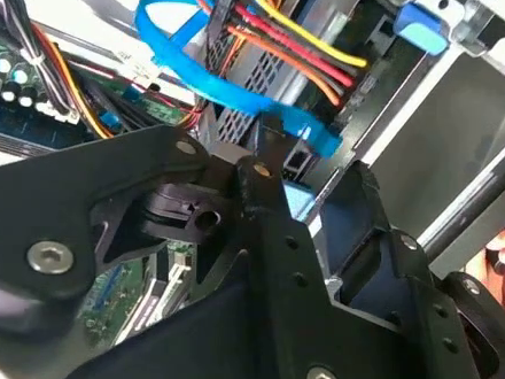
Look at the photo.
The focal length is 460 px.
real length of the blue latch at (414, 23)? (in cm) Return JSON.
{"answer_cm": 1.8}
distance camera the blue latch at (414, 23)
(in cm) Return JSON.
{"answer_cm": 13.5}
